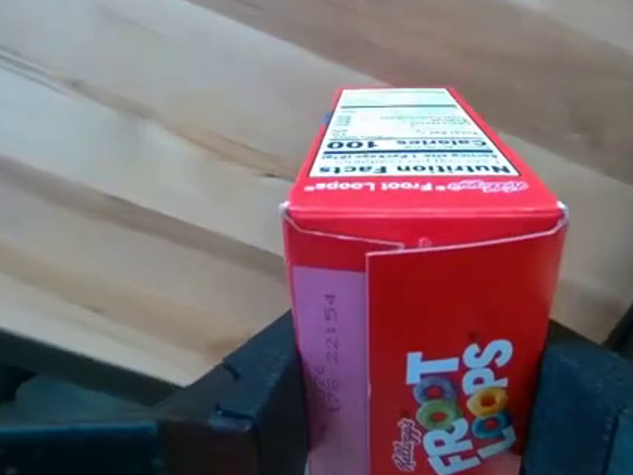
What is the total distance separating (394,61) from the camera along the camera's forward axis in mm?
183

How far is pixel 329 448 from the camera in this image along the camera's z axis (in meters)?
0.09

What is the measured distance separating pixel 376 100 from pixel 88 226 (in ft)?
0.52

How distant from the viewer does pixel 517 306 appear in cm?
7.2

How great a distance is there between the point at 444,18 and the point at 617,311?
155 mm

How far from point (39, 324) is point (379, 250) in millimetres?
248

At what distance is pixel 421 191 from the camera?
0.242 feet

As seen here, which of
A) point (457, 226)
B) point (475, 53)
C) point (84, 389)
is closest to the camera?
point (457, 226)

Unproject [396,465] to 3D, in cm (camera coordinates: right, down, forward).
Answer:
(1.4, 4.1, 8.5)

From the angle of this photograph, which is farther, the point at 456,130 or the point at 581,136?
the point at 581,136

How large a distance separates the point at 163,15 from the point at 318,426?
0.17 m

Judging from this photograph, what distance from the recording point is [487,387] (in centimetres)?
7.8

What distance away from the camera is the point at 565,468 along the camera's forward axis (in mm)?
70

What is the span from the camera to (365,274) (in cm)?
7.1

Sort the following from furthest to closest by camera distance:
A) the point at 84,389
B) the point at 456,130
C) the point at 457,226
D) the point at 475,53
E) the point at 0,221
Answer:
the point at 84,389 > the point at 0,221 > the point at 475,53 > the point at 456,130 > the point at 457,226

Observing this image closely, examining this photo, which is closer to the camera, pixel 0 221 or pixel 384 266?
pixel 384 266

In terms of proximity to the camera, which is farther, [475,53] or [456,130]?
[475,53]

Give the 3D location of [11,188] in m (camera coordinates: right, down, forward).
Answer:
(-0.135, -0.022, 0.229)

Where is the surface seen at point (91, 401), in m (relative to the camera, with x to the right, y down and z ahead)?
(-0.127, 0.093, 0.288)

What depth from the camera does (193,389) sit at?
6.8 cm

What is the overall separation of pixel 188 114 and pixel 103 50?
3.9 centimetres

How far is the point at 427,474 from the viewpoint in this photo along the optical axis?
0.09 meters

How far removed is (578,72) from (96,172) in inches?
7.99
